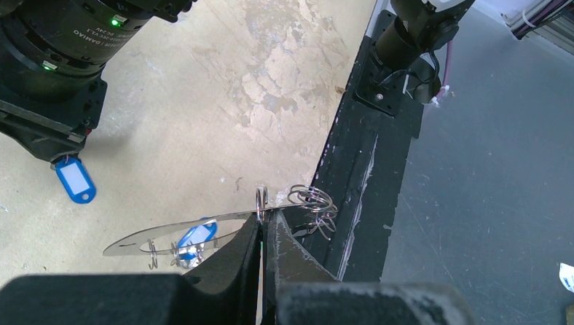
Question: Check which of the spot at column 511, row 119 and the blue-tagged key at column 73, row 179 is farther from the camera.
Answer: That's the spot at column 511, row 119.

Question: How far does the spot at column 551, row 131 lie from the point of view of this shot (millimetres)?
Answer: Approximately 556 mm.

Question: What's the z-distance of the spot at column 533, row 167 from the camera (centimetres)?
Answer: Depth: 50.7 cm.

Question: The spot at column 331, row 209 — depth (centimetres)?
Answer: About 36.9 cm.

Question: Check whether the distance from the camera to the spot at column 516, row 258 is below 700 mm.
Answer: Yes

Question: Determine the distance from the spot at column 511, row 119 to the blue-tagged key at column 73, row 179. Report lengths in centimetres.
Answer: Roughly 64.1 cm in a straight line.

